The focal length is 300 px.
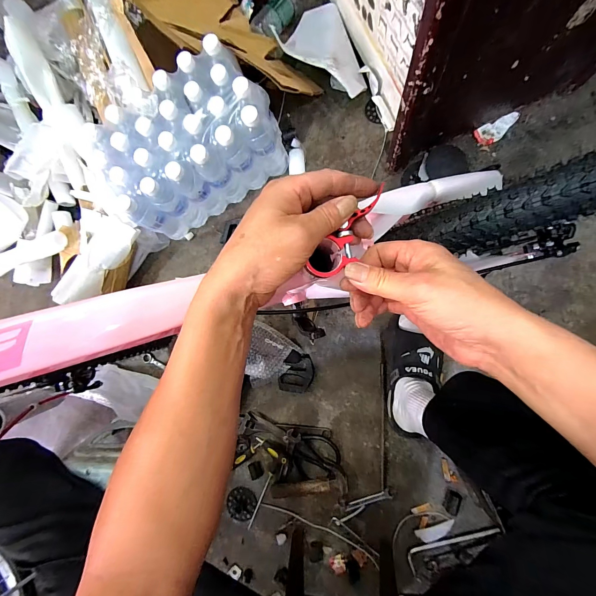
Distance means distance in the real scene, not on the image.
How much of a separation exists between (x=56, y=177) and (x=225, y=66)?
22.35 inches

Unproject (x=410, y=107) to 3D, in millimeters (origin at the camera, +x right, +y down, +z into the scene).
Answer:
(190, -322, 507)

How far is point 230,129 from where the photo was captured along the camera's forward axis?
22.84 inches

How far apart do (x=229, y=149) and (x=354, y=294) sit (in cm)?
49.9

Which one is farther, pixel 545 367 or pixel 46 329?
pixel 46 329

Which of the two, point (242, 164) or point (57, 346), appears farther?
point (242, 164)

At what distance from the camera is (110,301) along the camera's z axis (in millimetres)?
255

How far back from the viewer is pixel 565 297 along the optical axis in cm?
65.7

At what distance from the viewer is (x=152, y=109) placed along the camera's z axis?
1.980 feet

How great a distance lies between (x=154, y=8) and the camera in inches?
31.46

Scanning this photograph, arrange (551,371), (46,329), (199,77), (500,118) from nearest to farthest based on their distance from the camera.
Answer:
(551,371) < (46,329) < (199,77) < (500,118)

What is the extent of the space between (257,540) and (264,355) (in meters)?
0.465

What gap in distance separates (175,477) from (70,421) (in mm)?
841

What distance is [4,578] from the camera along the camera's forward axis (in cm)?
75.2

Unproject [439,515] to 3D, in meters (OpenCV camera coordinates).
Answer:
(0.309, 0.475, 0.655)

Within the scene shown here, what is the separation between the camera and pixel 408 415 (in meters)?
0.581

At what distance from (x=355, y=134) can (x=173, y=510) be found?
2.714 ft

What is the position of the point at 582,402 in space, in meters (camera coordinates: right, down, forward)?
(0.179, 0.066, 0.188)

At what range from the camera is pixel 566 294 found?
25.80 inches

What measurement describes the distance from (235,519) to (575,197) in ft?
2.855

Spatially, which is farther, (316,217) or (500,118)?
(500,118)

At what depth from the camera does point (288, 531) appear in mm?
691

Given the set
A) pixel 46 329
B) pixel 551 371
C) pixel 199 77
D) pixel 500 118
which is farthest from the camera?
pixel 500 118
